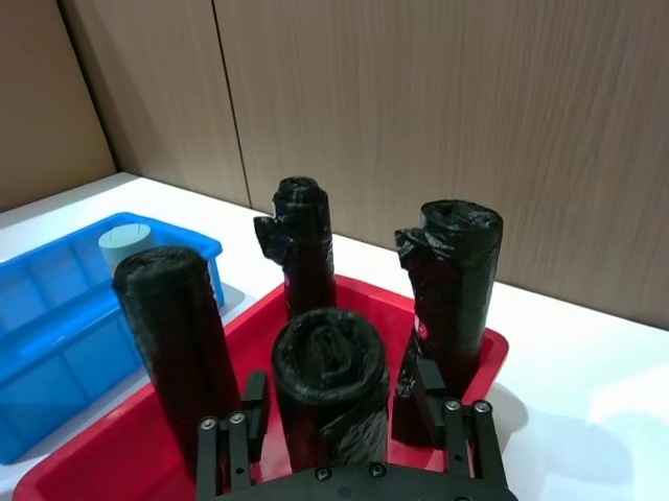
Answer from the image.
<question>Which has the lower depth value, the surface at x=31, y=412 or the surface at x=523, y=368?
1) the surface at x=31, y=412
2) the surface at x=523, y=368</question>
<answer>1</answer>
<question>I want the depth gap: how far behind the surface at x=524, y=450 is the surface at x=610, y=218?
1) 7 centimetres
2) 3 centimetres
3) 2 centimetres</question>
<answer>1</answer>
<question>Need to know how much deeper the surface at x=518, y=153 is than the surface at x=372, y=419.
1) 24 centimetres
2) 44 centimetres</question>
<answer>1</answer>
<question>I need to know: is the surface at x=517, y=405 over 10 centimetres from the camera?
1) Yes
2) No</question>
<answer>1</answer>
